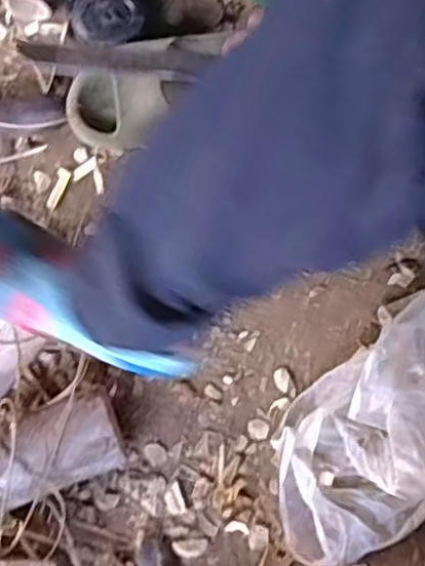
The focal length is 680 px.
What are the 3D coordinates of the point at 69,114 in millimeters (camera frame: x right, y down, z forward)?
(-150, -178, 707)

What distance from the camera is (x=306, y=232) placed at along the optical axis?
36.8 cm

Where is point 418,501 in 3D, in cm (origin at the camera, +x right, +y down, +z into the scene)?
(18.9, 19.9, 64.4)

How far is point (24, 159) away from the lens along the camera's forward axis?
2.456 feet

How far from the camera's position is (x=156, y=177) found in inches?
15.96

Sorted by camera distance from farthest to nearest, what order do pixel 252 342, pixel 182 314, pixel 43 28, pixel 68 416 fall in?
pixel 43 28 > pixel 252 342 > pixel 68 416 > pixel 182 314

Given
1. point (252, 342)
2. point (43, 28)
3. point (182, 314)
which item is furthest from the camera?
point (43, 28)

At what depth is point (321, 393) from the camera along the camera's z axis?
2.191 ft

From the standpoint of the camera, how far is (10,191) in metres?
0.741

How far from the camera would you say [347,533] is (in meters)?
0.637

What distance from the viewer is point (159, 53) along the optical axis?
0.625m

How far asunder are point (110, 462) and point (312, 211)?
37.1 centimetres

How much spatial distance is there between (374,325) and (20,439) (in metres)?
0.351

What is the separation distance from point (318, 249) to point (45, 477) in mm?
369

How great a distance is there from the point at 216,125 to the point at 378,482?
0.423m

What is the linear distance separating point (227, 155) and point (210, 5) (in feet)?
1.597

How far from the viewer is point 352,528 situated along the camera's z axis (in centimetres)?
63.8

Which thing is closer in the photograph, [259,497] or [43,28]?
[259,497]

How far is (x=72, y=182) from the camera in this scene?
73.7 centimetres

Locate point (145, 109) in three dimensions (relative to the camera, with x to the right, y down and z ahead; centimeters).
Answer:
(-7.0, -18.2, 70.0)

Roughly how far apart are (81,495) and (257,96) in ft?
1.522

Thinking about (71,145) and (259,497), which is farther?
(71,145)

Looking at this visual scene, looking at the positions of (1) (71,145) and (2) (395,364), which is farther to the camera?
(1) (71,145)
